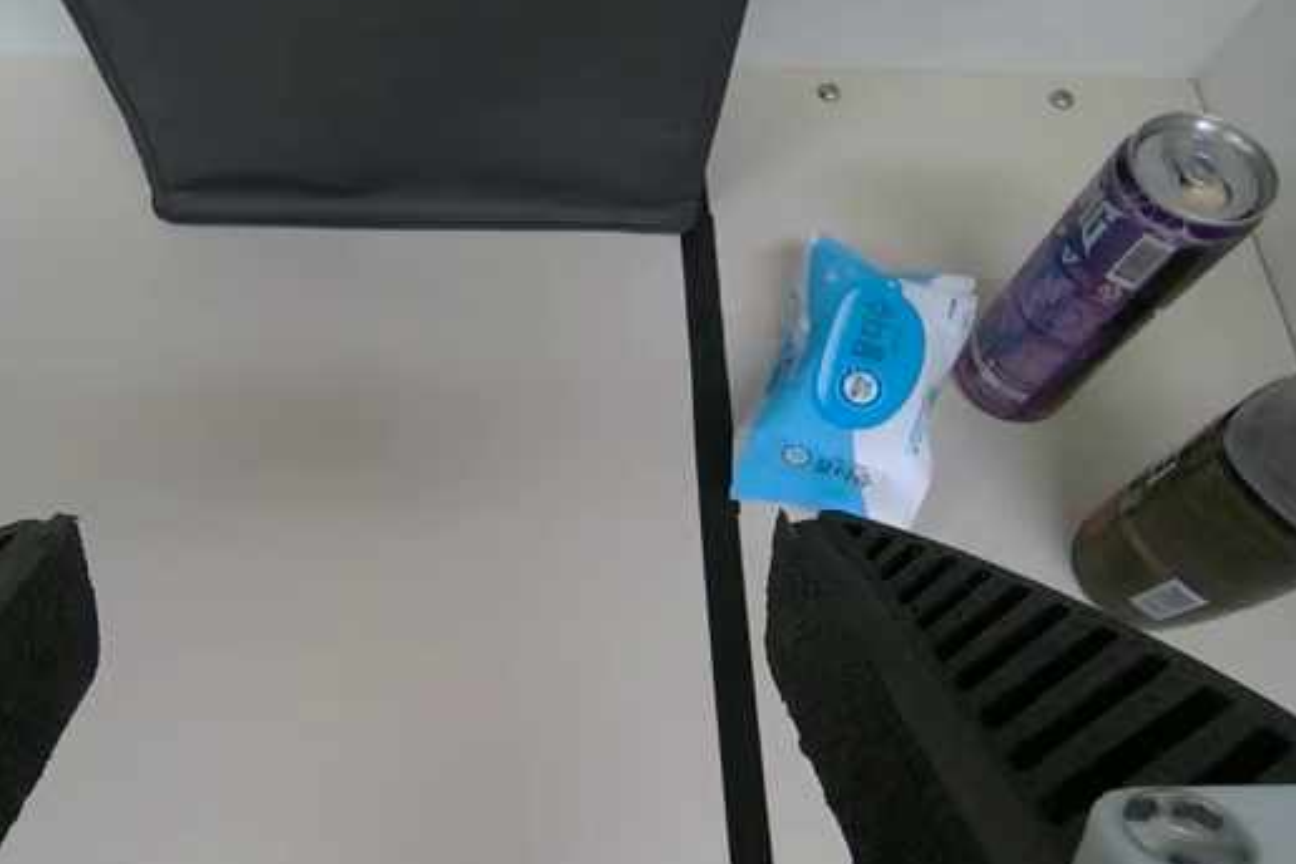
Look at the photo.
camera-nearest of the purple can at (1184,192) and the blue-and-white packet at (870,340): purple can
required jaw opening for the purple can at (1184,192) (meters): 0.055
